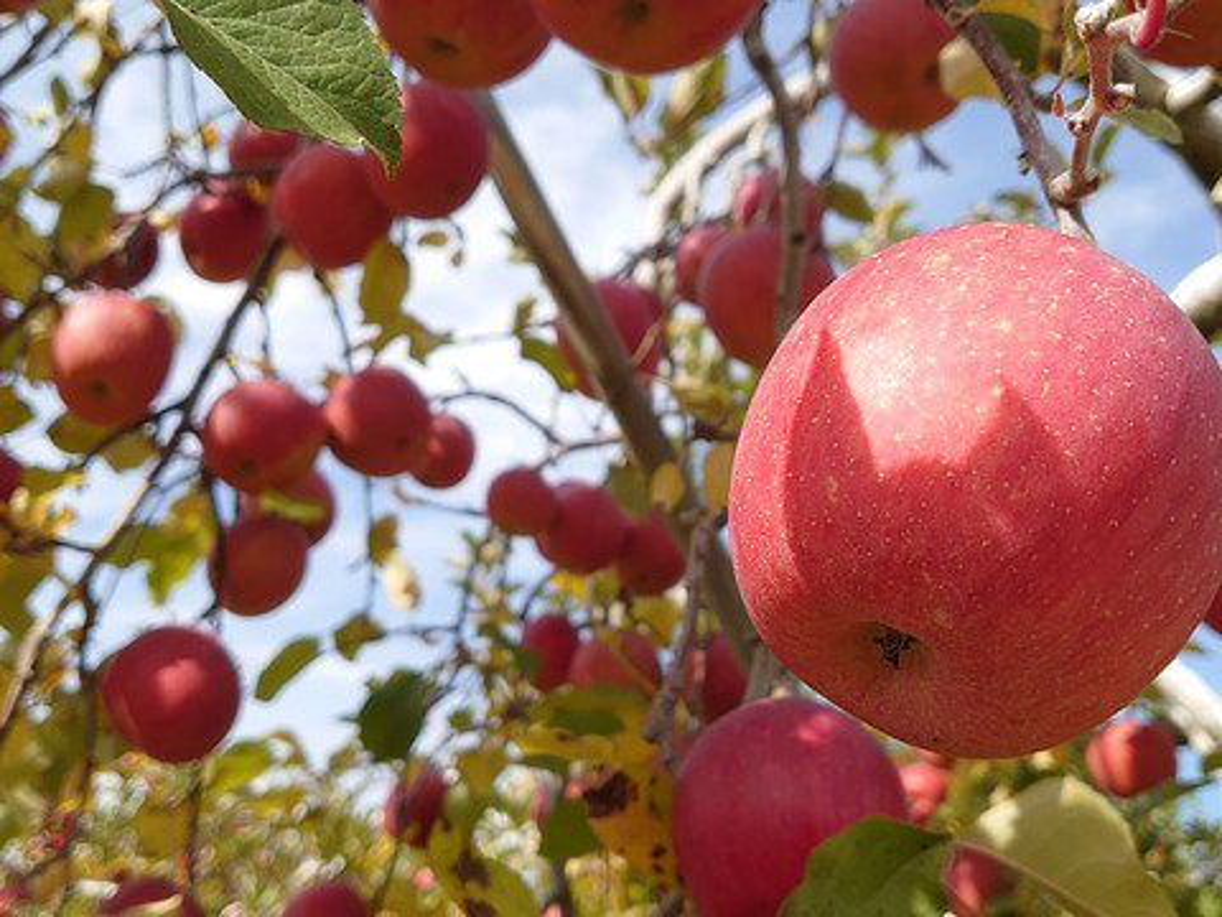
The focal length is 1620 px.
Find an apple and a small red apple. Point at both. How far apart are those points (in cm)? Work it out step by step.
Apple: at (752, 291), depth ≈ 93.9 cm
Small red apple: at (171, 694), depth ≈ 94.8 cm
Offset in the image plane ≈ 41.1 cm
Depth offset = 94.8 - 93.9 = 0.9 cm
Total distance = √(offset in the image plane² + depth offset²) = √(41.1² + 0.9²) = 41.1 cm
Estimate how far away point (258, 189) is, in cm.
110.2
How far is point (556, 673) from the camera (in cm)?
116.8
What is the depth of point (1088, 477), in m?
0.548
